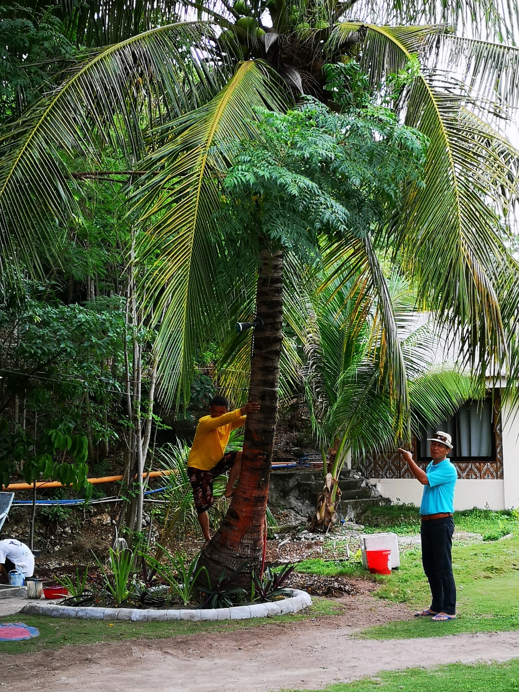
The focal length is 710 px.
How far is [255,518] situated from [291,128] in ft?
12.0

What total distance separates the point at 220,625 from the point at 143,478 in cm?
550

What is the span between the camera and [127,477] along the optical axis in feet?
33.8

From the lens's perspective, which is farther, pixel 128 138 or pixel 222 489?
pixel 222 489

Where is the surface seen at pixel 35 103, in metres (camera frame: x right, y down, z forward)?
(-1.92, -2.08, 6.05)

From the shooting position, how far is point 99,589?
7.09m

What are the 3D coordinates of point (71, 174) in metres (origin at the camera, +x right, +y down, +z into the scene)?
(-1.66, -1.52, 6.23)

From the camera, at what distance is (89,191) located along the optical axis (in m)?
8.61

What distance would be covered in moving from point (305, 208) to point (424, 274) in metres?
1.37

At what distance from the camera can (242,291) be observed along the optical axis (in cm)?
719

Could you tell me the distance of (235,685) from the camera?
14.3 ft

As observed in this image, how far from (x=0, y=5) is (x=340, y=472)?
10.7 meters

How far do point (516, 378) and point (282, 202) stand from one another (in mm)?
2511

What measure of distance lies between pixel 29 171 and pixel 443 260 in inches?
132

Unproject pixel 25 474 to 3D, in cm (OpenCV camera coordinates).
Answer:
(-253, 139, 764)

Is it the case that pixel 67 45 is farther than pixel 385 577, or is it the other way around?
pixel 385 577

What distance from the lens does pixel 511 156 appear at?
6523 mm

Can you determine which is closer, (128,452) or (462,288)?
(462,288)

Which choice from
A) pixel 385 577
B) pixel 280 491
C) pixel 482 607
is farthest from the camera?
pixel 280 491

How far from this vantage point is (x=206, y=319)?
586 cm

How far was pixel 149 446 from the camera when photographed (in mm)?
15492

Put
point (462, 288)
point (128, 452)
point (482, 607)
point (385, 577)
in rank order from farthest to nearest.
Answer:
point (128, 452), point (385, 577), point (482, 607), point (462, 288)

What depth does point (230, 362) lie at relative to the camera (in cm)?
848
